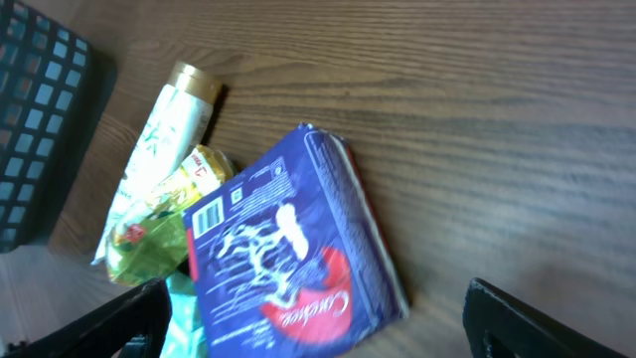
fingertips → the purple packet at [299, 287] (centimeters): 7
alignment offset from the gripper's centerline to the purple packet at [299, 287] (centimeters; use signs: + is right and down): [-1, 5]
